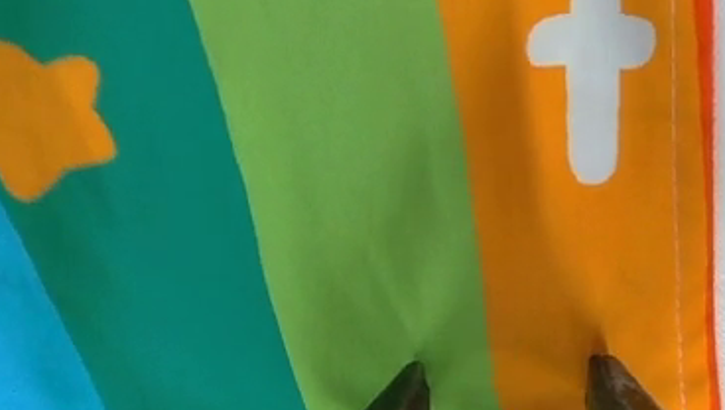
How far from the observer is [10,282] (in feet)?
0.464

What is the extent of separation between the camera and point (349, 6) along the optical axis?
12.0cm

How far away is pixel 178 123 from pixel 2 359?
0.050 metres

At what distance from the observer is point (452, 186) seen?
0.127 metres

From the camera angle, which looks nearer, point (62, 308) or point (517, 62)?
point (517, 62)

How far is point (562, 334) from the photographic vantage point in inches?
5.26

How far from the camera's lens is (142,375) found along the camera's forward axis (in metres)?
0.143

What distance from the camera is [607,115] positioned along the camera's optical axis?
0.394ft

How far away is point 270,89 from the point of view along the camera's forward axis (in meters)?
0.126

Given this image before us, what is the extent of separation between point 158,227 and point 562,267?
0.201 ft

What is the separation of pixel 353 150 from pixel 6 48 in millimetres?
50

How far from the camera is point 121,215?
0.443 ft

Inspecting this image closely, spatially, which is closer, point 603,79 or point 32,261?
point 603,79

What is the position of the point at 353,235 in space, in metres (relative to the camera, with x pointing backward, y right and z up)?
(-0.131, -0.001, -0.005)

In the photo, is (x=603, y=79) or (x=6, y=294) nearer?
(x=603, y=79)

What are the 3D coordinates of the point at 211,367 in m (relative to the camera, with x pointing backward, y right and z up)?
(-0.143, -0.024, -0.027)

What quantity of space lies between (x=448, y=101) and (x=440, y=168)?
0.033 feet

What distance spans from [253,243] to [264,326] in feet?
0.048

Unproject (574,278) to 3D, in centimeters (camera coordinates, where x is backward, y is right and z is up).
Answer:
(-13.0, 3.3, -1.1)

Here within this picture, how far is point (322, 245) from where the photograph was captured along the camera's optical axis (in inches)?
5.23

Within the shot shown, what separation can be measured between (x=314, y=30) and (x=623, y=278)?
5.9cm
